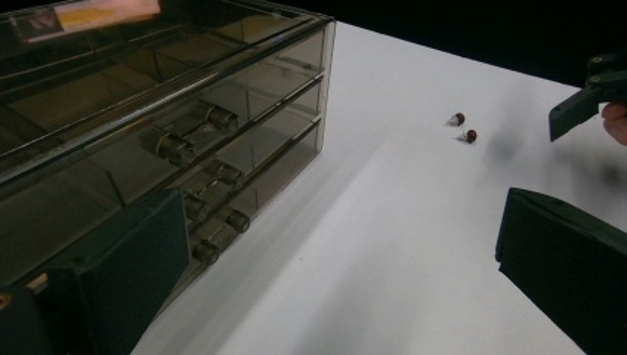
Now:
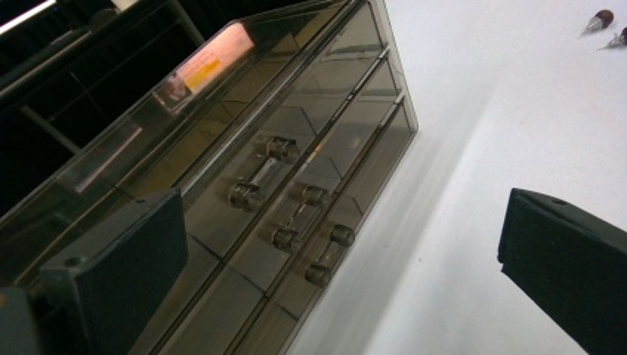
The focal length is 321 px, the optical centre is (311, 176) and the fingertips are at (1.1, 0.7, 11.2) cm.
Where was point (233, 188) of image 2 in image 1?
[164, 139]
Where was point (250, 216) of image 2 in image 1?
[173, 170]
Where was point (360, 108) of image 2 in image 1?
[282, 117]
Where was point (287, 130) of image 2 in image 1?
[228, 106]
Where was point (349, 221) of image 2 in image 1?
[246, 211]
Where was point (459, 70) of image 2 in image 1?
[362, 116]
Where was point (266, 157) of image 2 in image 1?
[203, 122]
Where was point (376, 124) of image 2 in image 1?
[290, 136]
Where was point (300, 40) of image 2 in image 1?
[247, 33]
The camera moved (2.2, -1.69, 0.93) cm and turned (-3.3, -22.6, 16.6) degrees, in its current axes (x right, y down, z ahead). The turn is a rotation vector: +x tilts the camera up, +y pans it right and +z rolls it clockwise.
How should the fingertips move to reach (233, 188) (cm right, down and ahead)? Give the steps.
In image 1: (164, 139)
Lens distortion: small
Without the rotation = (164, 139) rotated by (3.3, 22.6, -16.6) degrees = (291, 147)
Parallax in x = 291 - 233 = 58 px
Pixels from centre = 291 - 311 = -20 px
Depth = (focal length * move right - pixels from centre * move ahead) / parallax = (321 * 2.2 - (-20) * 0.93) / 58 = (706.2 - (-18.6)) / 58 = 724.8 / 58 = 12.5 cm
Right of the camera = (x - centre x) * depth / focal length = (233 - 311) * 12.5 / 321 = -3.0 cm
Down from the camera = (y - centre y) * depth / focal length = (188 - 176) * 12.5 / 321 = 0.5 cm
From the fingertips = (right, down, depth) - fingertips = (-3.0, 0.5, 12.5) - (1.1, 0.7, 11.2) = (-4.1, -0.2, 1.3) cm
If I closed now, would that point be between the fingertips? maybe
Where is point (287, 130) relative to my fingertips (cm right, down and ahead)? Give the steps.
In image 1: (228, 106)
Lens distortion: small
Without the rotation = (228, 106) rotated by (3.3, 22.6, -16.6) degrees = (336, 97)
Parallax in x = 336 - 287 = 49 px
Pixels from centre = 336 - 311 = 25 px
Depth = (focal length * move right - pixels from centre * move ahead) / parallax = (321 * 2.2 - 25 * 0.93) / 49 = (706.2 - 23.25) / 49 = 682.95 / 49 = 13.9 cm
Right of the camera = (x - centre x) * depth / focal length = (287 - 311) * 13.9 / 321 = -1.0 cm
Down from the camera = (y - centre y) * depth / focal length = (130 - 176) * 13.9 / 321 = -2.0 cm
From the fingertips = (right, down, depth) - fingertips = (-1.0, -2.0, 13.9) - (1.1, 0.7, 11.2) = (-2.1, -2.7, 2.7) cm
If I closed now, would that point be between the fingertips? no
